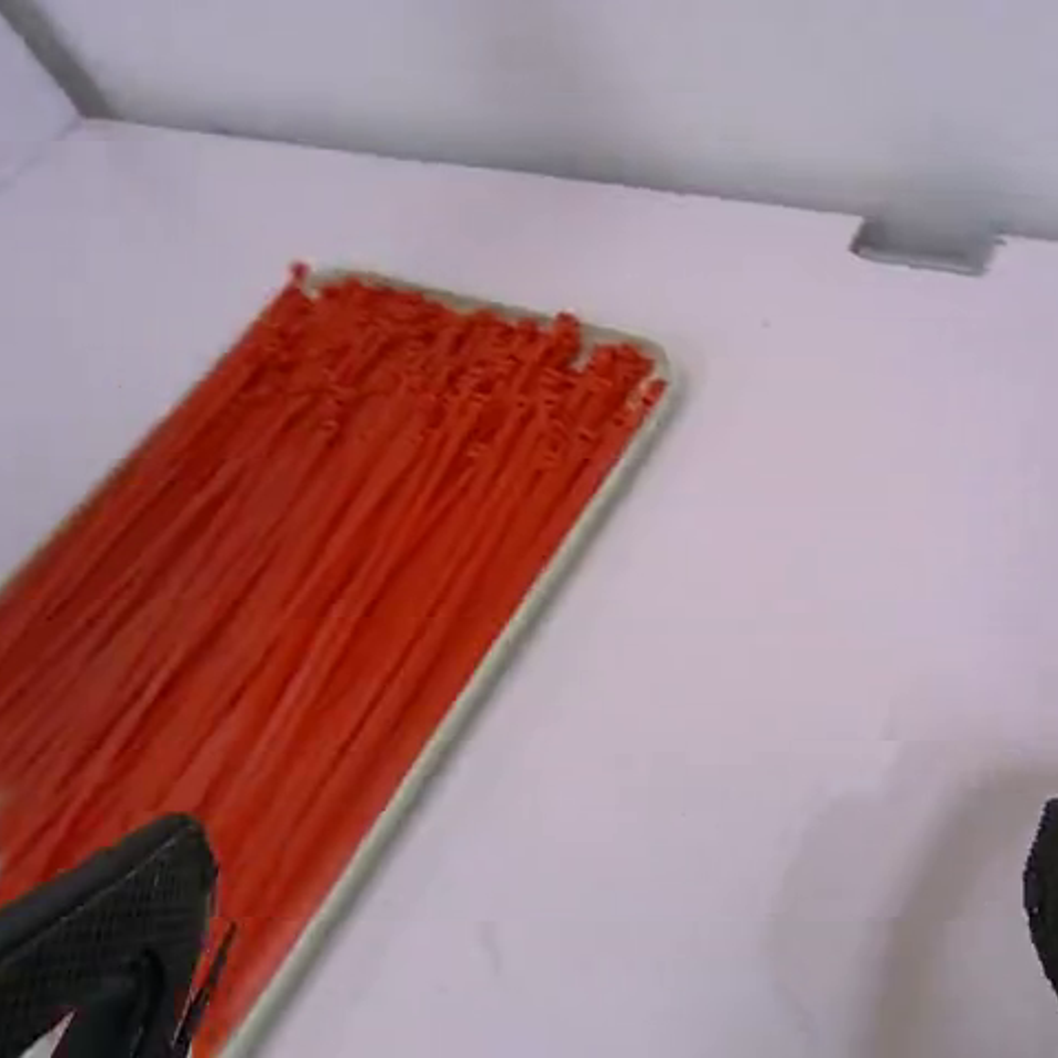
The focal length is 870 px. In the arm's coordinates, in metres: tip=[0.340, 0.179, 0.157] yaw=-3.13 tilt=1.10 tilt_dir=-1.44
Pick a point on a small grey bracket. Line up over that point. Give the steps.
Small grey bracket: pixel (940, 247)
Where the gripper would land: (782, 1049)
Offset right in the image ≈ 0.114 m
Offset up in the image ≈ 0.334 m
Image right, in the arm's axes = (cos(yaw), sin(yaw)) = (cos(-3.13), sin(-3.13)) = (-1.000, -0.012)
Image up, in the arm's axes = (-sin(yaw), cos(yaw)) = (0.012, -1.000)
Move = offset right × image right + offset up × image up = 0.114 × (-1.000, -0.012) + 0.334 × (0.012, -1.000) = (-0.110, -0.335) m
Target = tip + move = (0.340, 0.179) + (-0.110, -0.335) = (0.230, -0.156) m
Distance to move = √((-0.110)² + (-0.335)²) = 0.353 m
Lined up before the move (within 0.02 m)? 0.353 ≥ 0.02, so no
